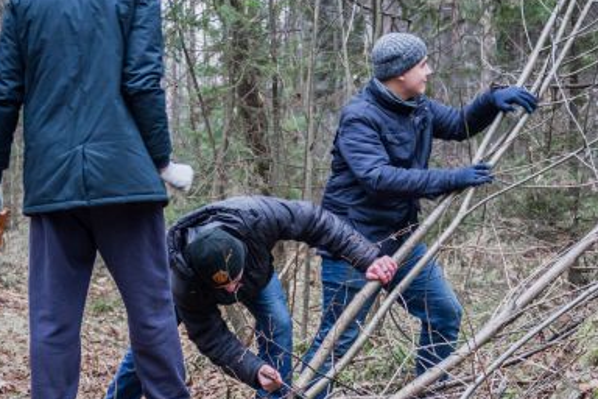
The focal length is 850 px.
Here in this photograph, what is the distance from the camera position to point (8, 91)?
3637 mm

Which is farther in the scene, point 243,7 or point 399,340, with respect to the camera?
point 243,7

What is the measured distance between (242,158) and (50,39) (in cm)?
469

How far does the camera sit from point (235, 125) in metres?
8.80

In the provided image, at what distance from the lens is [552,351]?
4.14 meters

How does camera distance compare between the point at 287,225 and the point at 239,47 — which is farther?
the point at 239,47

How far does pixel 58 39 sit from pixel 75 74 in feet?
0.54

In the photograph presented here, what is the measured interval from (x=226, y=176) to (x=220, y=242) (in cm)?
443

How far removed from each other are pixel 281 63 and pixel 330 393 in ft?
15.4

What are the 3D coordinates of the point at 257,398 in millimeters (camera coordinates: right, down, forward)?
(-210, 1010, 4310)

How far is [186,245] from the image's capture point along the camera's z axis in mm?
4104

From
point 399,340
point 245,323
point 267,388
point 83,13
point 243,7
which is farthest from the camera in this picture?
point 243,7

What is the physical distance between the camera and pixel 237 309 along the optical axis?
6633mm

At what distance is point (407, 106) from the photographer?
478 cm

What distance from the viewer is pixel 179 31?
22.4 feet

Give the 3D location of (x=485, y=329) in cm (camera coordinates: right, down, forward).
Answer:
(85, 60, 390)

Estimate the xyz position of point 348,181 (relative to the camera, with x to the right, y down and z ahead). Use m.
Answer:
(0.27, -0.10, 4.77)

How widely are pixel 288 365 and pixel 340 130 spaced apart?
1.32m

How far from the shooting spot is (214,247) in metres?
3.86

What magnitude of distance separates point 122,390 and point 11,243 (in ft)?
36.4

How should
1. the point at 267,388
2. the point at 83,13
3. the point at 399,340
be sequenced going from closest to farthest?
1. the point at 83,13
2. the point at 267,388
3. the point at 399,340

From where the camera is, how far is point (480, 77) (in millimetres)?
8449

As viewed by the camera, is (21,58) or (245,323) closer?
(21,58)
